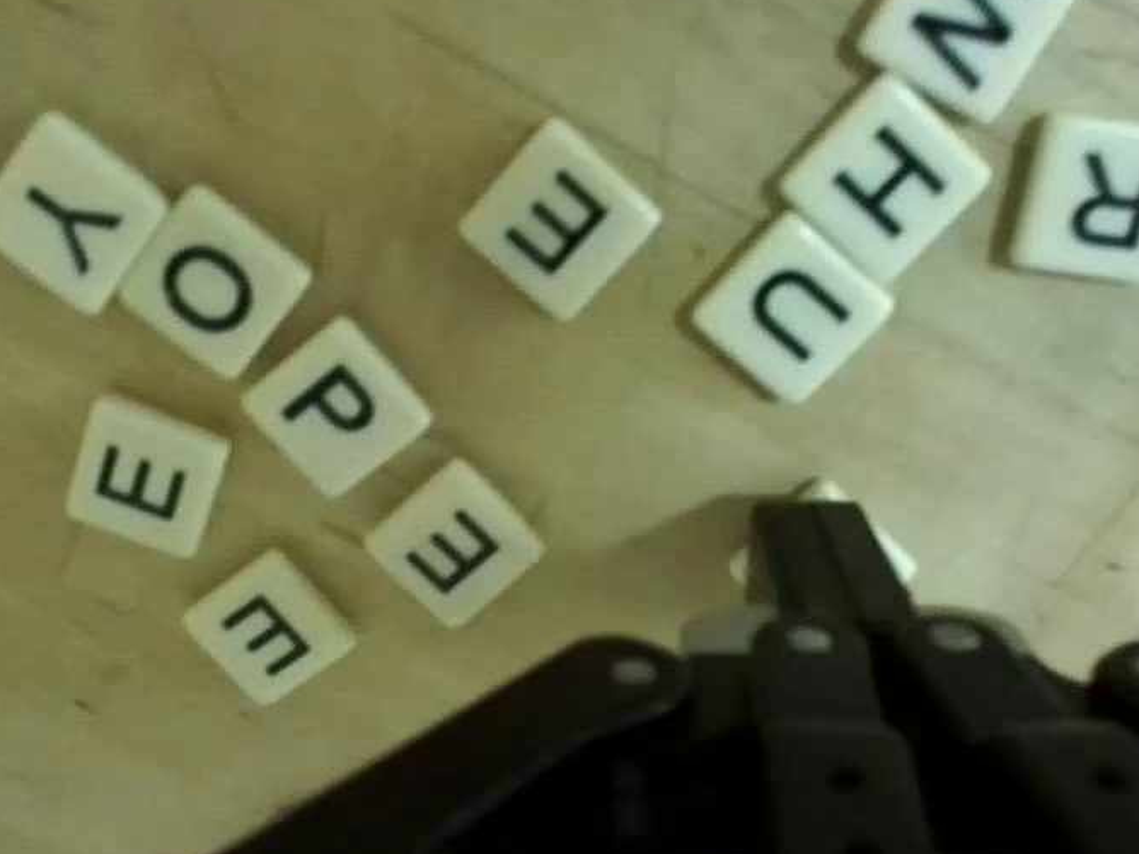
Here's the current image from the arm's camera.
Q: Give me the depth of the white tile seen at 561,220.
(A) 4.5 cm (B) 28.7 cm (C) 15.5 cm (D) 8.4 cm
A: C
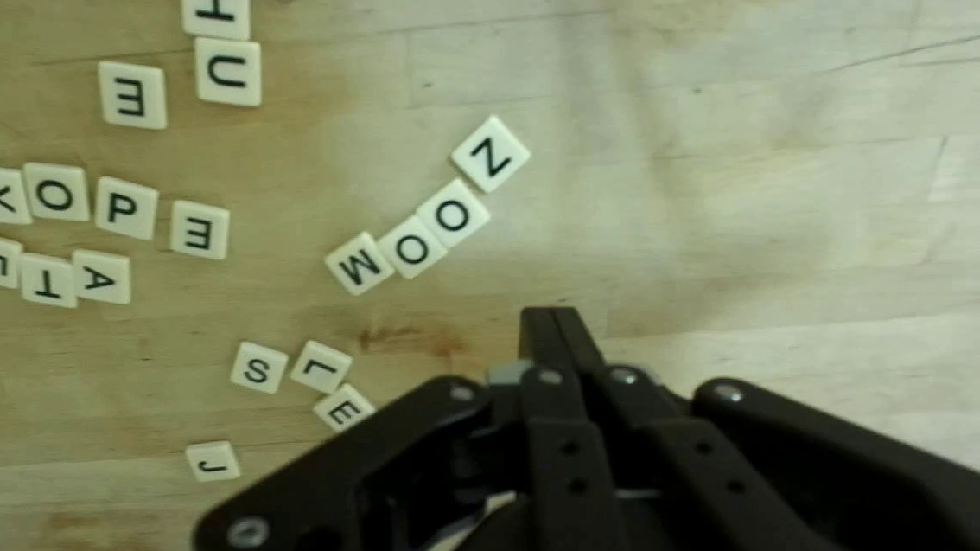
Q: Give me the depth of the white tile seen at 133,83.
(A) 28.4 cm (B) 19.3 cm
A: B
